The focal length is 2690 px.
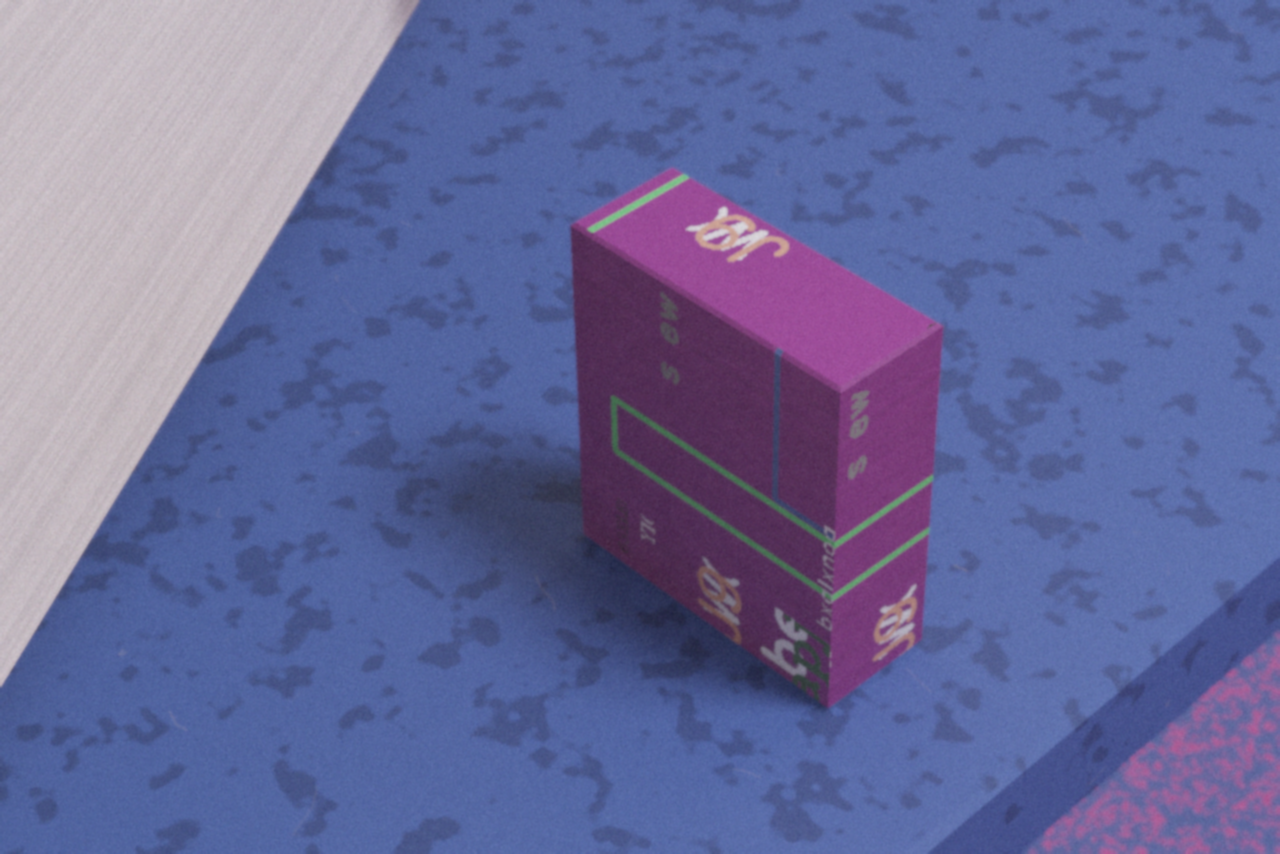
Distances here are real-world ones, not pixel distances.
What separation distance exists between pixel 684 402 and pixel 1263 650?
4.107 ft

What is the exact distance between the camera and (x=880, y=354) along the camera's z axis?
0.480 meters

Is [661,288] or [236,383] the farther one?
[236,383]

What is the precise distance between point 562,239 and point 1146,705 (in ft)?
0.614

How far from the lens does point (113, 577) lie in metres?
0.558

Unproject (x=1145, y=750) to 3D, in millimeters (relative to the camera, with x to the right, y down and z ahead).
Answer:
(306, 196, 1632)

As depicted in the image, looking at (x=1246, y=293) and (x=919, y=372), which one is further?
(x=1246, y=293)

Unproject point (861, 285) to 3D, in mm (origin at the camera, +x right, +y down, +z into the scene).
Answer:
(41, -26, 495)

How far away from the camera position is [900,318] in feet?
1.600

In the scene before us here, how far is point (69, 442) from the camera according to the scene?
37.3cm

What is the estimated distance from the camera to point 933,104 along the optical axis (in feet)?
2.251

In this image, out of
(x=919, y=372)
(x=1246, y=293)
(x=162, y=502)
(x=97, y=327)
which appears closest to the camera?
(x=97, y=327)

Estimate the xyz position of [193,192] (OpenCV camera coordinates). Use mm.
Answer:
(-67, -35, 403)

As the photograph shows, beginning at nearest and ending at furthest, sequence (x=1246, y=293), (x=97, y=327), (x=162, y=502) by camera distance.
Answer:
(x=97, y=327), (x=162, y=502), (x=1246, y=293)

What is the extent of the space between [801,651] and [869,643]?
0.53 inches

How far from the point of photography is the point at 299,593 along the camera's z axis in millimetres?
553

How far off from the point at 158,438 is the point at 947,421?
173 mm

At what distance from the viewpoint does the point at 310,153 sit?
450 millimetres

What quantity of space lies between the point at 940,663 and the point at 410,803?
109 mm

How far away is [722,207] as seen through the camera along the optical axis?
0.515m

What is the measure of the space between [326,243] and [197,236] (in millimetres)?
239

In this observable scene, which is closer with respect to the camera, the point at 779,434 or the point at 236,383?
the point at 779,434

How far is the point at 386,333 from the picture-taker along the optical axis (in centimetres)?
61.8
